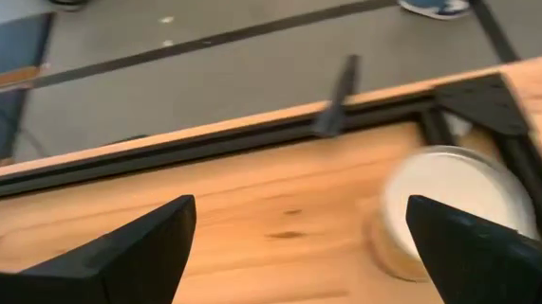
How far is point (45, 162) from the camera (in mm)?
325

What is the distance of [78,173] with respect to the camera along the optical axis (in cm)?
31.3

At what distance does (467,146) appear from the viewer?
0.256 metres

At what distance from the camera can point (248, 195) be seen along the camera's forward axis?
28.4 centimetres

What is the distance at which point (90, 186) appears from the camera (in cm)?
31.8

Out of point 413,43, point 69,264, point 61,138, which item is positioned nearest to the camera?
point 69,264

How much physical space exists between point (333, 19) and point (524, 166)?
140.4 centimetres

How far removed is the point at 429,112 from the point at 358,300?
174mm

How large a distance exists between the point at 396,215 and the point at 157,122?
1.341m

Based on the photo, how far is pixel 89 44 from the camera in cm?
172.3

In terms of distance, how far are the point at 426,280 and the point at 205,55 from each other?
1.495 meters

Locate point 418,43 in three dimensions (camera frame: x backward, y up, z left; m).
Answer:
(-1.319, 0.474, -0.639)

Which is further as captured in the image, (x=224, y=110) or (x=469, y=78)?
(x=224, y=110)

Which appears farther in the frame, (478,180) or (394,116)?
(394,116)

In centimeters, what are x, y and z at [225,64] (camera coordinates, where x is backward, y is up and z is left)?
(-148.4, 41.9, 21.7)

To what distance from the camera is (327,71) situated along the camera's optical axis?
4.459 ft

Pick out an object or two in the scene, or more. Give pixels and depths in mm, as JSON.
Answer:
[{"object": "white-topped can", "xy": [455, 182], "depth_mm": 218}]

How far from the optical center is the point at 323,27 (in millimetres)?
1473
